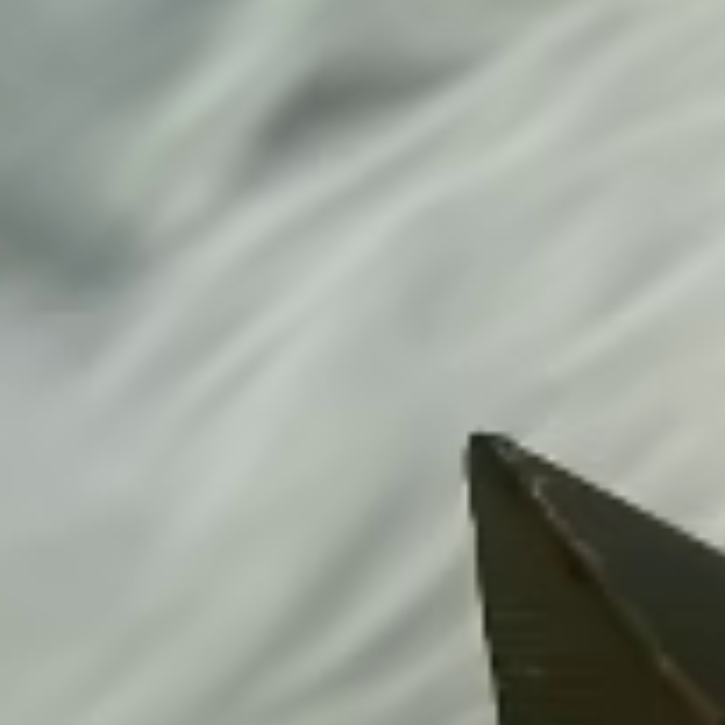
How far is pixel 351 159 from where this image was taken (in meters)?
0.236

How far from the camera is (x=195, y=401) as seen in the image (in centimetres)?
25.6

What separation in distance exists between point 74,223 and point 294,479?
0.077 meters

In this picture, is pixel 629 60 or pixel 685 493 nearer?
pixel 629 60

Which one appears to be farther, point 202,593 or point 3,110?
point 202,593

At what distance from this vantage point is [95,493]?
25.9cm

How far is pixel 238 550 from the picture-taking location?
287 mm

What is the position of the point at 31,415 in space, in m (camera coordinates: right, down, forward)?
(-0.047, 0.008, 0.239)

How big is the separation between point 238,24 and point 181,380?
6.1 centimetres

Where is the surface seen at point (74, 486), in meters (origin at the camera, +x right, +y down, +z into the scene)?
(-0.043, 0.019, 0.255)

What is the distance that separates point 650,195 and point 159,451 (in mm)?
88

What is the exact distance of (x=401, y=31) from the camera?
0.737 ft

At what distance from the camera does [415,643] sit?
0.340 meters

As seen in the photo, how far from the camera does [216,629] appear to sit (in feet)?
0.985

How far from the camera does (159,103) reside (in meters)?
0.211

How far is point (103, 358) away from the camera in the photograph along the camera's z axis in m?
0.239

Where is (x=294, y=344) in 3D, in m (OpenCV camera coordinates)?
(-0.010, -0.003, 0.258)

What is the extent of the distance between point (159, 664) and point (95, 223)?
0.343 ft

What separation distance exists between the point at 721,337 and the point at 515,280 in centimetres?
6.1

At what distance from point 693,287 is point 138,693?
119 millimetres
